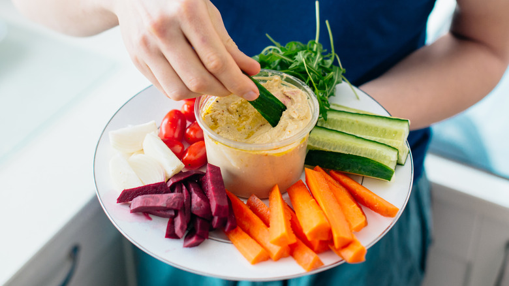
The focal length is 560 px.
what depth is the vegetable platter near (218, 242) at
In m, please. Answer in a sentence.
The range from the camera to the vegetable platter near (218, 242) is 0.454 m.
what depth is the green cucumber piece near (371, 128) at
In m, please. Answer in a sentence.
The range from the camera to the green cucumber piece near (371, 128) is 0.530 m.
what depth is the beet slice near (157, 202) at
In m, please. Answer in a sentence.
The range from the camera to the beet slice near (157, 202) is 0.452 m.
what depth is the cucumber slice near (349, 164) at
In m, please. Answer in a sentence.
The range from the camera to the cucumber slice near (349, 164) is 0.502 m.
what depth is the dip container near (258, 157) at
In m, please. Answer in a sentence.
The range from the camera to the dip container near (258, 157) is 0.474 m.
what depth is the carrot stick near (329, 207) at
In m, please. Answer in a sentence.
The range from the camera to the carrot stick near (329, 207) is 0.457 m.
